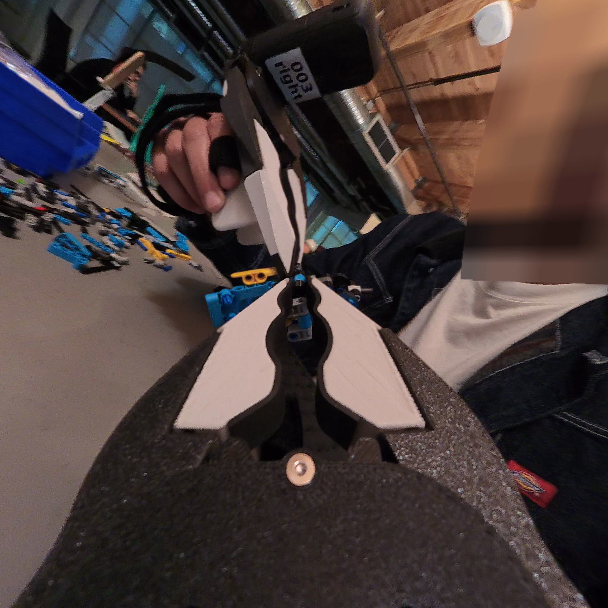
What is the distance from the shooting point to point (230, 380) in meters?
0.075

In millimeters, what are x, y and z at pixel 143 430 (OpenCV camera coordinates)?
(-39, 31, 62)

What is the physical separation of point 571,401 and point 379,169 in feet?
14.626

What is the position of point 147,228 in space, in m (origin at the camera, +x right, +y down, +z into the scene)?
(-0.284, -0.137, 0.463)

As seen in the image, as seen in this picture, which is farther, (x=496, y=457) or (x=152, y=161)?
(x=152, y=161)

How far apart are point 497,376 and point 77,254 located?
1.553 feet

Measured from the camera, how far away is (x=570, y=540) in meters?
0.205

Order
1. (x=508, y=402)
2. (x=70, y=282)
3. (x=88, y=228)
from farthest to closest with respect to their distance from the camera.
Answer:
(x=88, y=228) > (x=508, y=402) > (x=70, y=282)

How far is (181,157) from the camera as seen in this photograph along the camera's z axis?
0.188 m

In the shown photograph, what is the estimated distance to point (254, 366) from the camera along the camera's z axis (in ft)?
0.261

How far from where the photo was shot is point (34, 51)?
4.032 metres

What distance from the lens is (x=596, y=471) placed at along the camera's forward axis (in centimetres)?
21.5

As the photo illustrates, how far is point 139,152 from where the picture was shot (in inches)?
7.96

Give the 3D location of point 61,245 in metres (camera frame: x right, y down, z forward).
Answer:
(-0.255, -0.061, 0.268)

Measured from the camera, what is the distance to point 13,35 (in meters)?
3.905

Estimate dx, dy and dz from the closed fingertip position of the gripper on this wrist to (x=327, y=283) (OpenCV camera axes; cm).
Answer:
(1.4, 0.2, 0.2)

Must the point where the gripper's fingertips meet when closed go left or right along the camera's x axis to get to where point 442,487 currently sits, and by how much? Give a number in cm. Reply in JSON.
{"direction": "right", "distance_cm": 2.7}

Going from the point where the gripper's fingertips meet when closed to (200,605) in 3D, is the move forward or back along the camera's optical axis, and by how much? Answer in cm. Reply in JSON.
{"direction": "back", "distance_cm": 11.6}

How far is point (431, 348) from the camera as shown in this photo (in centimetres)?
36.8

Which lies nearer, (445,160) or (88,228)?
(88,228)

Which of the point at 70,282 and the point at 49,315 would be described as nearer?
the point at 49,315

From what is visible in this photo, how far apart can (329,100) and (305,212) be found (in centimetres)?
417.2

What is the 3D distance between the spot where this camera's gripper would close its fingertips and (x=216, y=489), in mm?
117

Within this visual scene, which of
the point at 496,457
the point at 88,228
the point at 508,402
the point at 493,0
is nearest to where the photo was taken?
the point at 496,457

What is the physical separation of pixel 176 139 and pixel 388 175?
4523 millimetres

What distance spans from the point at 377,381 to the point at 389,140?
445.5 cm

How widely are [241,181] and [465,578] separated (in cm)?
19.8
